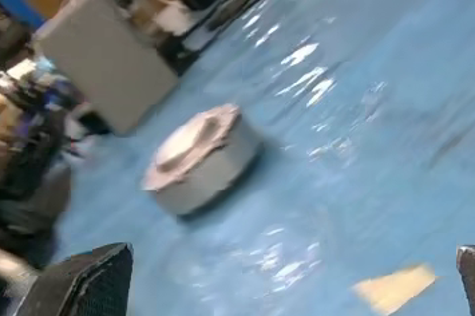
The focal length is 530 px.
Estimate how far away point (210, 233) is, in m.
0.362
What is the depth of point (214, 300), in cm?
29.5
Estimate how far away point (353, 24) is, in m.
0.461
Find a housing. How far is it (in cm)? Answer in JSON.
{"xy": [204, 157], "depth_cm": 36.0}
